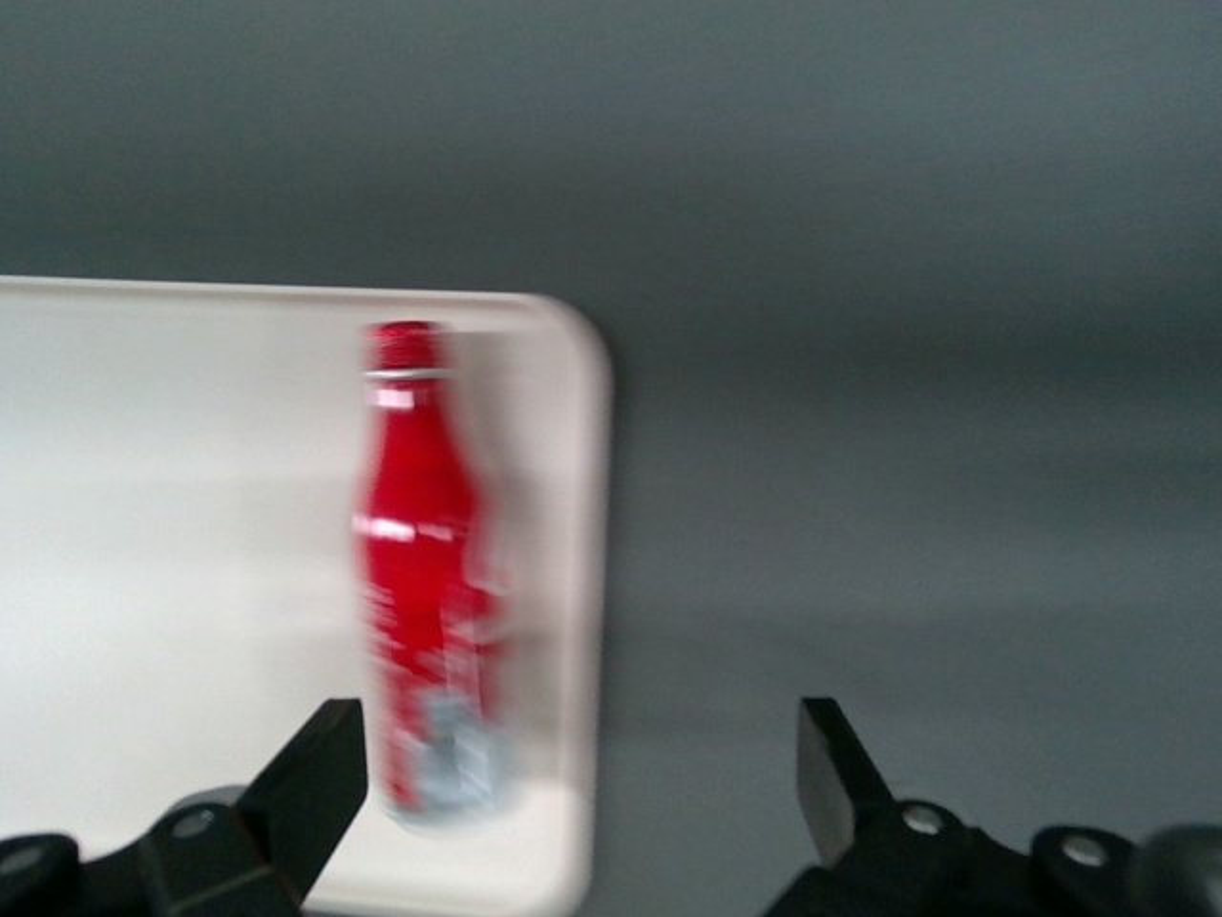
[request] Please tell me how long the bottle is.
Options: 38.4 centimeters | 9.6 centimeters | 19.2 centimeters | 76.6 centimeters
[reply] 19.2 centimeters
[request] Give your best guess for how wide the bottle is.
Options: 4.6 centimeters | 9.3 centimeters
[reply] 4.6 centimeters
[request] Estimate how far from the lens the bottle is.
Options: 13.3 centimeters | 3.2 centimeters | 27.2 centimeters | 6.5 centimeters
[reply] 27.2 centimeters
